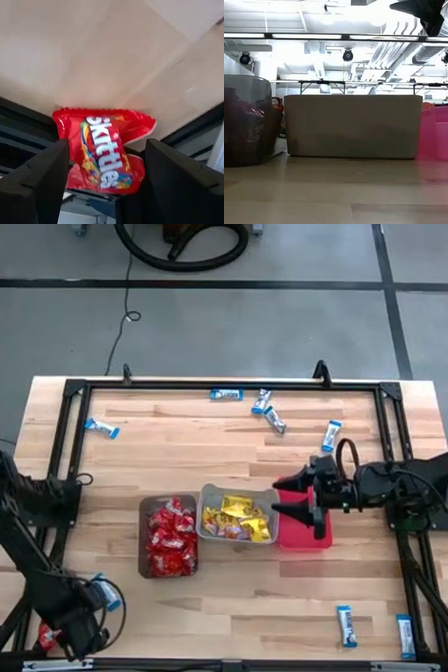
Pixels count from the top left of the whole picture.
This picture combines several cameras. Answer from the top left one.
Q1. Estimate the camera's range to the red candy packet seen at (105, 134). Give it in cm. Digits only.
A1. 12.5

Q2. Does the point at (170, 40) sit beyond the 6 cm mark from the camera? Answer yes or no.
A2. Yes.

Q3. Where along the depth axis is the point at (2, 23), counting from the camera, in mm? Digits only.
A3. 86

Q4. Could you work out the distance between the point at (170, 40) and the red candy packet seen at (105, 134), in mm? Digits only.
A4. 63

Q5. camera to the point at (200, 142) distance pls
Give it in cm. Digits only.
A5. 15.4

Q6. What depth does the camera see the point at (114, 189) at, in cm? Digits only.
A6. 12.6

